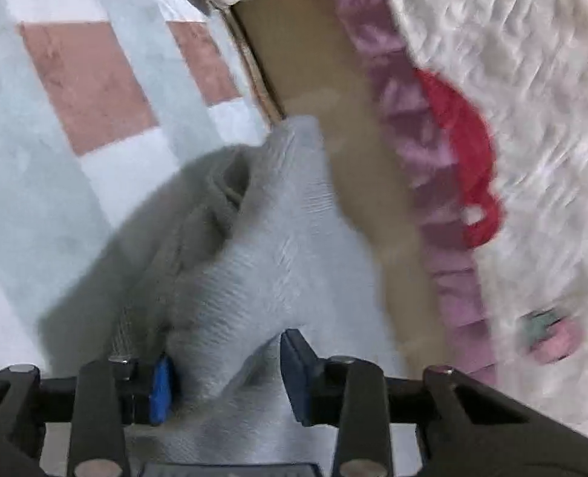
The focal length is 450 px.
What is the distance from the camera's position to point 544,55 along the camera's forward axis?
321 millimetres

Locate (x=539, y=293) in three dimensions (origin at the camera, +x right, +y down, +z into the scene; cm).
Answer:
(24.8, 5.4, 40.8)

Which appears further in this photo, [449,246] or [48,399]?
[449,246]

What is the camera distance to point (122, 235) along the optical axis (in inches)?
7.69

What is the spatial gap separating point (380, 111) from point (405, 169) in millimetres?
56

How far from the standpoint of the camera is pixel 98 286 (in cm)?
17.4

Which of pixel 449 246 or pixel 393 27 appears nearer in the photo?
pixel 393 27

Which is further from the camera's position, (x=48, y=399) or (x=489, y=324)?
(x=489, y=324)

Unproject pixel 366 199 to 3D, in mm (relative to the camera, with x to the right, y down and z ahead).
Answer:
(68, -37, 427)

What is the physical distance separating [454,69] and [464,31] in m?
0.035

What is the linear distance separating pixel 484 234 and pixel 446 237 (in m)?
0.038

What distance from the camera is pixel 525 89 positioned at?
1.104 ft

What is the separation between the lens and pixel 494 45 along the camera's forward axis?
1.086 feet

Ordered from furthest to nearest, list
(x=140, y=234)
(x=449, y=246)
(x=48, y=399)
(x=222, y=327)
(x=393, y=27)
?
(x=449, y=246)
(x=393, y=27)
(x=140, y=234)
(x=222, y=327)
(x=48, y=399)

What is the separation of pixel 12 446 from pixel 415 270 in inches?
16.50

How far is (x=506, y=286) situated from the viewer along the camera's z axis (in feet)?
1.370

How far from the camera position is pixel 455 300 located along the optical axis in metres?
0.444

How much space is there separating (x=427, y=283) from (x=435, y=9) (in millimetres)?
257

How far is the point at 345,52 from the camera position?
37.0 cm

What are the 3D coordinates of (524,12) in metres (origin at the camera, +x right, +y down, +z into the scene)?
(0.199, -0.185, 0.313)

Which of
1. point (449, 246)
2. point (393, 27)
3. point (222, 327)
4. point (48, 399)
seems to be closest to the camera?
point (48, 399)

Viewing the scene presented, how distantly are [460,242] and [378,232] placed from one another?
80mm

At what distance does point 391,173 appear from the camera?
40.7 centimetres
